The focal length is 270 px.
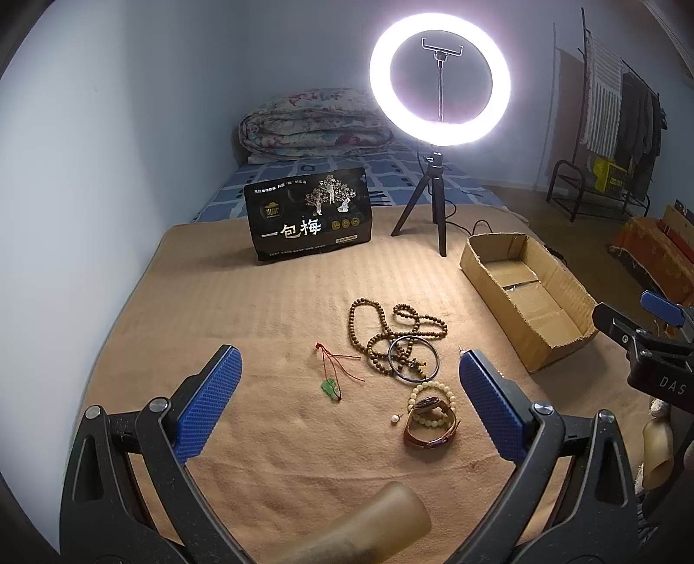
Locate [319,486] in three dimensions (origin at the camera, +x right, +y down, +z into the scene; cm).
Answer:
(-2.9, 21.8, 20.8)

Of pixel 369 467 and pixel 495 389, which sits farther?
pixel 369 467

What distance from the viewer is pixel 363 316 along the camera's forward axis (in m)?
0.39

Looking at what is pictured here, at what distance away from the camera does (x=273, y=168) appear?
1.06 m

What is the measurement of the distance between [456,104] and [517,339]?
40.4 cm

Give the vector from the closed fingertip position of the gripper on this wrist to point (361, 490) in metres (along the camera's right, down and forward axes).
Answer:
(0.014, 0.185, 0.074)

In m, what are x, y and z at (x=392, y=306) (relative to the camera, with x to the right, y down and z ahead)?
(0.070, 0.051, 0.409)

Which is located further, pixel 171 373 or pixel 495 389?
pixel 171 373

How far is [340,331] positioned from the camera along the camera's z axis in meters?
0.37

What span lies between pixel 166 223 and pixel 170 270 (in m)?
0.19

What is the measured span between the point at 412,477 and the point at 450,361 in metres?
0.16

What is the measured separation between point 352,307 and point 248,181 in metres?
0.80

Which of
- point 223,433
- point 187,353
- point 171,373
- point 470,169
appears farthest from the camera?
point 470,169

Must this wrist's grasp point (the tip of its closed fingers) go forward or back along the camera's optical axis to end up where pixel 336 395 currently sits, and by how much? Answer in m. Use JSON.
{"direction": "forward", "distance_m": 0.163}

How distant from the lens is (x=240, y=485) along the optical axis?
0.658ft

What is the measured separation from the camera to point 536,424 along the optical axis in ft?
0.18

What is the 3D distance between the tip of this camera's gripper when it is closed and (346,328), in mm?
250

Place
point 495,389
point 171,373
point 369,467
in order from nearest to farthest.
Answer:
point 495,389
point 369,467
point 171,373

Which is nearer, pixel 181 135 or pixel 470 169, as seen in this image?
pixel 181 135

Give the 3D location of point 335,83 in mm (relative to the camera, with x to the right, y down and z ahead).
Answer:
(-66, -1061, 1222)

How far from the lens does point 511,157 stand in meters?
1.67

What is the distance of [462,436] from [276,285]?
366 mm

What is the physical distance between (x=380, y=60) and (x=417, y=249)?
369mm

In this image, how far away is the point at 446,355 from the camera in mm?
332

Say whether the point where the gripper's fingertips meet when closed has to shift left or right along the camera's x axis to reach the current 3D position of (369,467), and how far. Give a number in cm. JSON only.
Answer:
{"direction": "right", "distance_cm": 2.3}

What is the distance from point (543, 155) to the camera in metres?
1.62

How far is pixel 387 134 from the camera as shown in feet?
3.68
